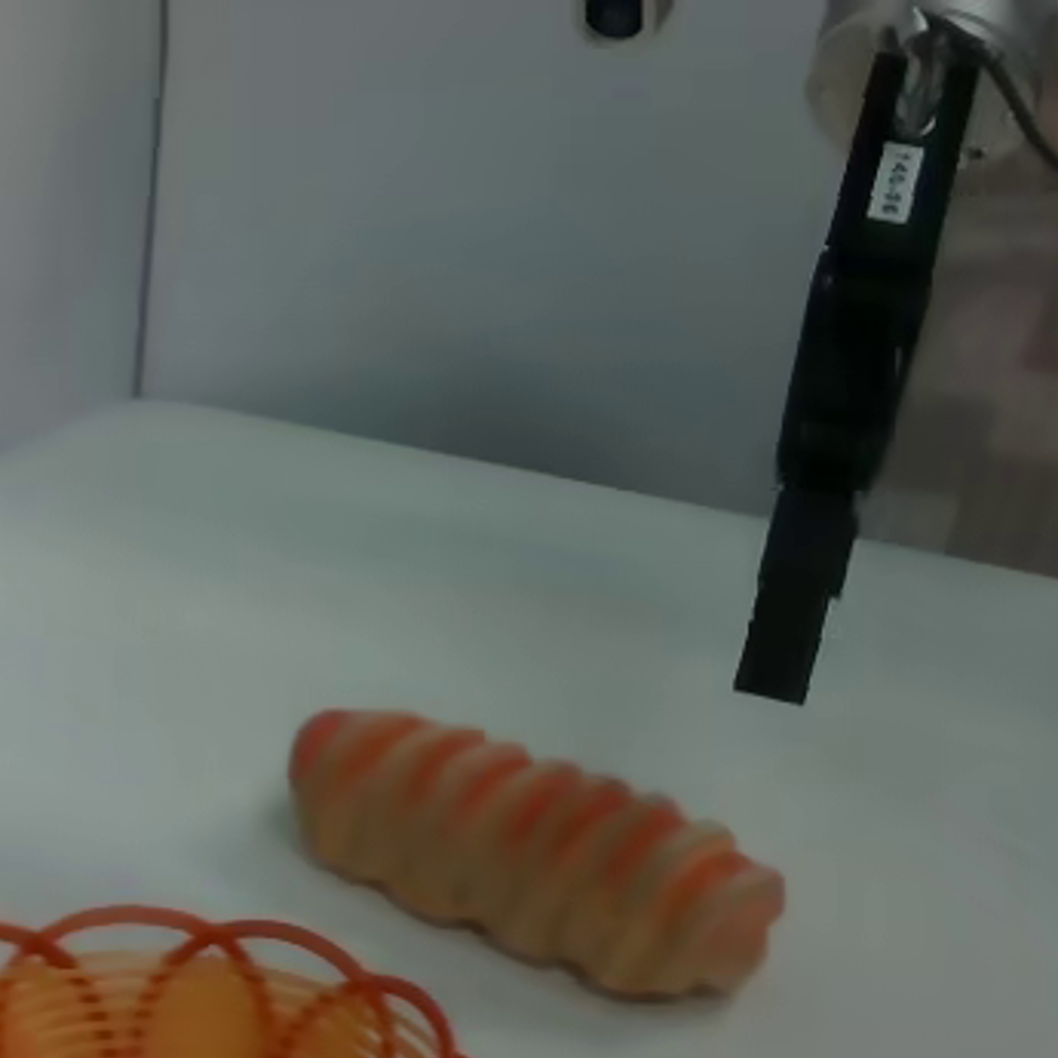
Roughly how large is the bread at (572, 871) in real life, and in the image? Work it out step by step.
Actual span ≈ 13.4 cm
Edges: (289, 762), (764, 945)
Apparent span = √((764 − 289)² + (945 − 762)²) = 509 px
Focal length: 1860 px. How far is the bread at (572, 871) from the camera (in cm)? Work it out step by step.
Distance from the camera = focal length × actual span ÷ apparent span = 1860 × 13.4 ÷ 509 = 49.0 cm
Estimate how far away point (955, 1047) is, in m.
0.459
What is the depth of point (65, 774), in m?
0.547
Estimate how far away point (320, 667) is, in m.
0.641
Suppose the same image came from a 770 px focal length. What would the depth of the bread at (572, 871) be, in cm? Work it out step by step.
Distance from the camera = focal length × actual span ÷ apparent span = 770 × 13.4 ÷ 509 = 20.3 cm
